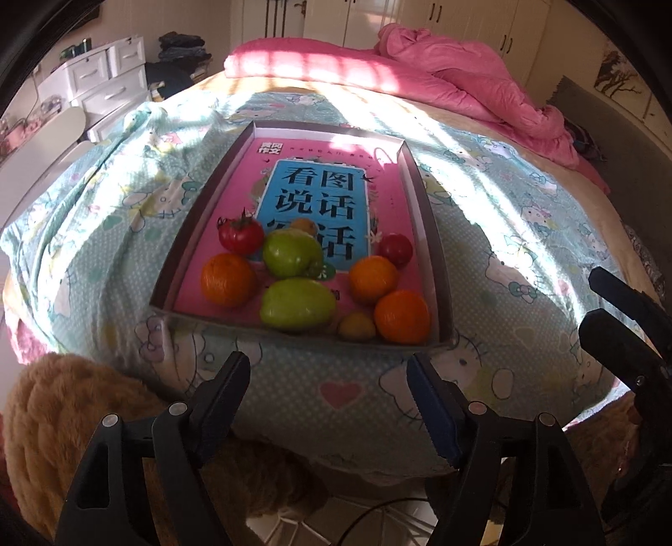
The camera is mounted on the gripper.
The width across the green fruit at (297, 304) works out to 4.9 centimetres.
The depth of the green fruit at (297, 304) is 16.2 centimetres.
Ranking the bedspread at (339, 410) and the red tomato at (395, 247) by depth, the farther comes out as the red tomato.
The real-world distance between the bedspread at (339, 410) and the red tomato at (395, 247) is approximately 13.7 centimetres.
